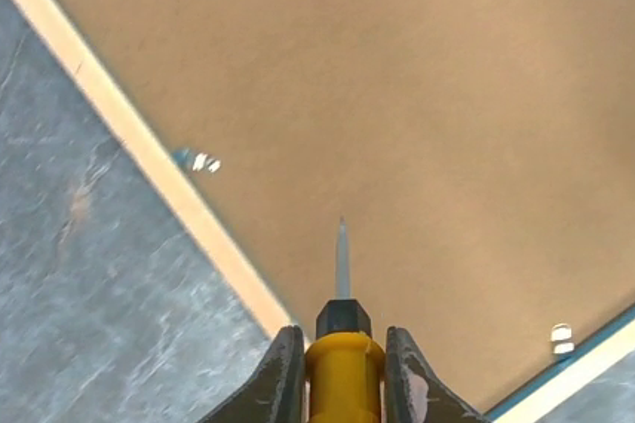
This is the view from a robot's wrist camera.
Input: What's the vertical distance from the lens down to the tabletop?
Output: The camera is at 13.3 in.
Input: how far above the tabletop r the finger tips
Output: The tips are 7.6 in up.
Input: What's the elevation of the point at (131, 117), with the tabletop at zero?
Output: Its height is 0.8 in.
